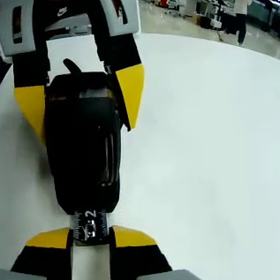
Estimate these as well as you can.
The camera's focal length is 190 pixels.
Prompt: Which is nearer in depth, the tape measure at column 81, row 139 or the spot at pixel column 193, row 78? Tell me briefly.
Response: Closer: the tape measure at column 81, row 139

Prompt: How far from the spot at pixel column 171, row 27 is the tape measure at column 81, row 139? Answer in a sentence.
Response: It comes to 393.1 cm.

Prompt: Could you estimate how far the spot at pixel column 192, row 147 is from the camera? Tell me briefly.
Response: 19.6 cm from the camera.

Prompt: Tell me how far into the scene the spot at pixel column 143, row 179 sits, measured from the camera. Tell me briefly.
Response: Close to 16.3 cm.

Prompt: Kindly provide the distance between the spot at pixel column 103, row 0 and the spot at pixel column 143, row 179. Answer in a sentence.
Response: It's about 14.4 cm.

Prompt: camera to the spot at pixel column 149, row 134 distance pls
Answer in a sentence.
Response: It's 19.9 cm away.

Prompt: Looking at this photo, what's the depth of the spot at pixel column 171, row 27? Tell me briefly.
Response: Depth: 325.0 cm.

